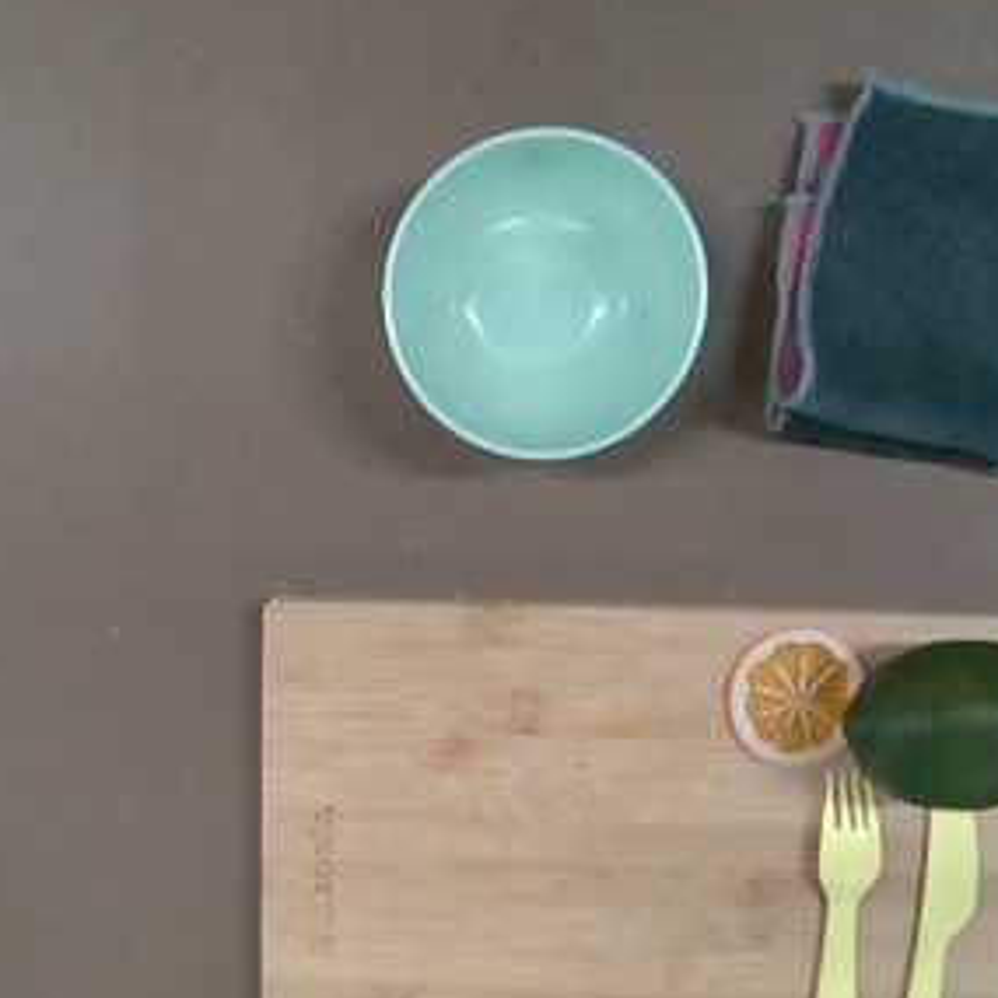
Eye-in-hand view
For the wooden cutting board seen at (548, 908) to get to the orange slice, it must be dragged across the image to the right.
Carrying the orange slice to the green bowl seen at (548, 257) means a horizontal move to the left in the frame.
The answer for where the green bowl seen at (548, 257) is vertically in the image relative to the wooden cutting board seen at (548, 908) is up.
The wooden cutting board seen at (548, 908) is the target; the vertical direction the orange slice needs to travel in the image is down.
